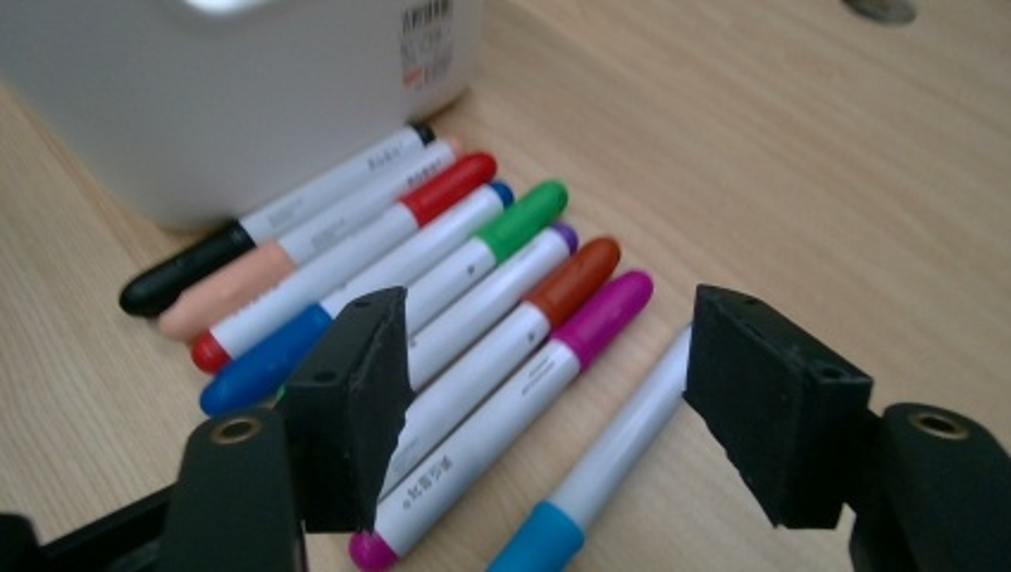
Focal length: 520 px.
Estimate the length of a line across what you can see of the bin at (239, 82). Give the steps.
Physical size ≈ 13.2 cm
Edge pixels: (39, 113), (430, 113)
Apparent size = 430 − 39 = 391 px
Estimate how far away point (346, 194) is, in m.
0.206
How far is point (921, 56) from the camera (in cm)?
30.6
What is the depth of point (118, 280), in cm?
19.2
